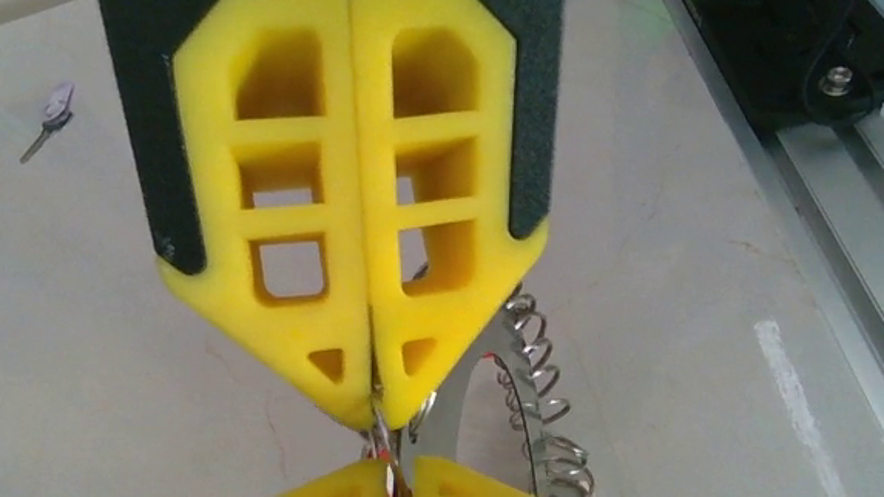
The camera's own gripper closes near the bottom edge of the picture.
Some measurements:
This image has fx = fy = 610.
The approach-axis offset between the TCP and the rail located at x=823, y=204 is 16.9 centimeters.
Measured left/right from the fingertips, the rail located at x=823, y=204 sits 17.7 centimeters right.
